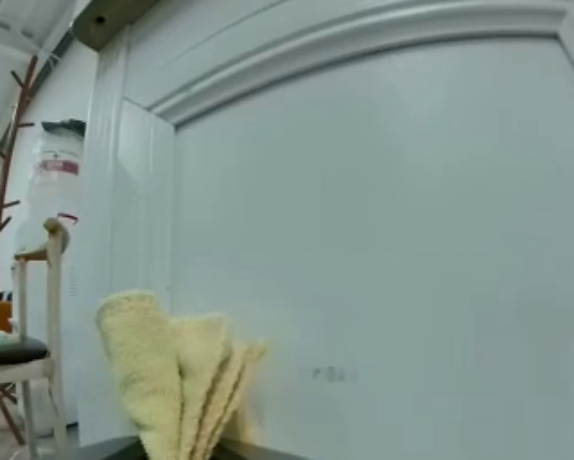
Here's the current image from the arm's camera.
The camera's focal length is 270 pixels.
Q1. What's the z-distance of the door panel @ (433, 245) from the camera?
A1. 94 mm

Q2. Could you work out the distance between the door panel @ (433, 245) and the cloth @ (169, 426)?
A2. 106 mm

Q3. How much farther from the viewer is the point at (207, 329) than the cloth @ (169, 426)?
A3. 23 mm

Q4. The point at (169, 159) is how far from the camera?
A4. 144 mm

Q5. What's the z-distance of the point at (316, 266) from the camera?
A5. 106 mm

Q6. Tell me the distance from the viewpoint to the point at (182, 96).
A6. 149 mm

